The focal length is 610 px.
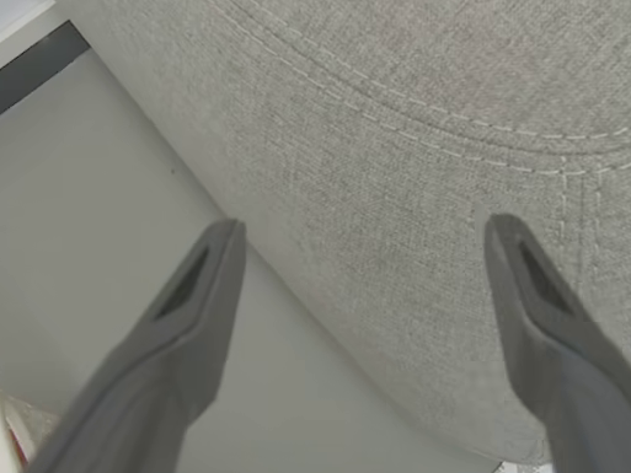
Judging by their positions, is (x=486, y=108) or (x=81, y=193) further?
(x=81, y=193)

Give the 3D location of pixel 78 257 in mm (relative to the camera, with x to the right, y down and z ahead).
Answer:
(-216, 19, 580)

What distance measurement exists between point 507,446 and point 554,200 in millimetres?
131

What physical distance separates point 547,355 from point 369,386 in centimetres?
37.8

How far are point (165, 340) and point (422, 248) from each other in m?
0.095

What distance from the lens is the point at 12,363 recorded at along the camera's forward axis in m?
0.554

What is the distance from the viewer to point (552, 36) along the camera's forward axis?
139 mm

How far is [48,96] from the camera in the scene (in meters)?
0.684

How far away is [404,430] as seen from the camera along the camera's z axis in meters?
0.427

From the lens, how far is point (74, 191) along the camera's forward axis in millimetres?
615

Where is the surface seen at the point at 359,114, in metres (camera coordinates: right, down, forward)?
(0.013, -0.034, 0.168)

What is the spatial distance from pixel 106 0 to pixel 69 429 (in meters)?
0.234

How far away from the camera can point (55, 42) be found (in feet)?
2.219

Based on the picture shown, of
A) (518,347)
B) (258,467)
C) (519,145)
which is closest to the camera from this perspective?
(518,347)

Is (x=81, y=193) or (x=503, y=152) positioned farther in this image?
(x=81, y=193)

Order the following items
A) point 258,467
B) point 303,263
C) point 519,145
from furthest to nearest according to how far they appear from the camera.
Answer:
1. point 258,467
2. point 303,263
3. point 519,145

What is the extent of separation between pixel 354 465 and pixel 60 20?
541 mm

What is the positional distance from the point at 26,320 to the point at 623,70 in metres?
0.557

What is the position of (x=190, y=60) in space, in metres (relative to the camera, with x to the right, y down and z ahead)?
(-0.044, -0.063, 0.219)

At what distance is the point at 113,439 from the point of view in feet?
0.243

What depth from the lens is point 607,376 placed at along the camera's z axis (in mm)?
75

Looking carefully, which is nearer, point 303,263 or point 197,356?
point 197,356

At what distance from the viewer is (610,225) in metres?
0.141
